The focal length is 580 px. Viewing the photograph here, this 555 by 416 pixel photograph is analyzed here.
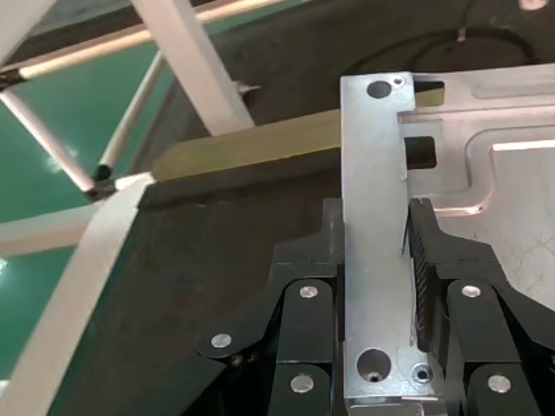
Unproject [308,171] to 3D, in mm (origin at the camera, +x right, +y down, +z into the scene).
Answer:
(22, -25, 390)

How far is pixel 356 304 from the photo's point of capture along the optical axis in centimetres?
15.2

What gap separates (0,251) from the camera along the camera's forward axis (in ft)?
2.283

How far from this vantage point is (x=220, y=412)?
102mm

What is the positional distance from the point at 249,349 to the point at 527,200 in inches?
4.52

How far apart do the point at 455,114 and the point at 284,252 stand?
96 mm

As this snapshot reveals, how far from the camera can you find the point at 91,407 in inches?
12.71

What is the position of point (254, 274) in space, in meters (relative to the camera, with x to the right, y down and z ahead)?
(-0.013, 0.039, 0.346)

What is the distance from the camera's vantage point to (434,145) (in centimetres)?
19.6

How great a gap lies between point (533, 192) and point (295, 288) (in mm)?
100

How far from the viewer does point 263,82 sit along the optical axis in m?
1.348

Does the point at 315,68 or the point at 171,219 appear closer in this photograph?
the point at 171,219

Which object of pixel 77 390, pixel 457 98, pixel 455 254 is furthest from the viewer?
pixel 77 390

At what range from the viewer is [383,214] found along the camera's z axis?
16.7cm

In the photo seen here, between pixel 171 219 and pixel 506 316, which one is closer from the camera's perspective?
pixel 506 316

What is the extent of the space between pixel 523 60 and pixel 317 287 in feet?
3.502

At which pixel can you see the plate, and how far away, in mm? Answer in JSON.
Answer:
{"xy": [522, 237], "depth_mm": 173}

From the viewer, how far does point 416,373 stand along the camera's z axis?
0.139 metres
